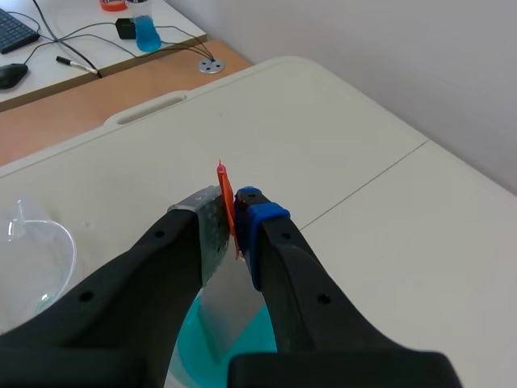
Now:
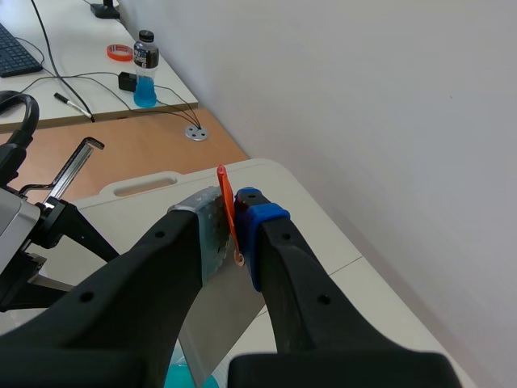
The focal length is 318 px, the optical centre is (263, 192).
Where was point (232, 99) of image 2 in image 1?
[240, 16]
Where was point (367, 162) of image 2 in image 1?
[415, 30]
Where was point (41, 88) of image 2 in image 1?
[42, 55]
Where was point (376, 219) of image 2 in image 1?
[437, 102]
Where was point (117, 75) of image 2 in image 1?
[114, 24]
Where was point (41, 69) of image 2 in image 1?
[38, 36]
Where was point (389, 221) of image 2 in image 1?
[456, 98]
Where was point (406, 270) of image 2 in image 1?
[487, 155]
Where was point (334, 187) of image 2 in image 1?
[377, 79]
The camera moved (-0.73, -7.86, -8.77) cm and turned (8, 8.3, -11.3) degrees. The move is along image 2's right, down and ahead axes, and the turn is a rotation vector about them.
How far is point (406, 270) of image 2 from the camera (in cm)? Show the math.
In image 1: (487, 155)
Lens distortion: small
Without the rotation = (487, 155) rotated by (-8, -8.3, 11.3) degrees = (423, 237)
Disparity in y = 237 - 270 = -33 px
Pixels from centre = 237 - 192 = 45 px
Depth = (focal length × move down - pixels from centre × move ahead) / disparity = (318 × (-7.86) - 45 × (-8.77)) / (-33) = (-2499.48 - (-394.65)) / (-33) = -2104.83 / (-33) = 63.8 cm
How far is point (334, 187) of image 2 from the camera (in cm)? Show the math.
In image 1: (377, 79)
Lens distortion: small
Without the rotation = (377, 79) rotated by (-8, -8.3, 11.3) degrees = (339, 148)
Disparity in y = 148 - 187 = -39 px
Pixels from centre = 148 - 192 = -44 px
Depth = (focal length × move down - pixels from centre × move ahead) / disparity = (318 × (-7.86) - (-44) × (-8.77)) / (-39) = (-2499.48 - 385.88) / (-39) = -2885.36 / (-39) = 74.0 cm
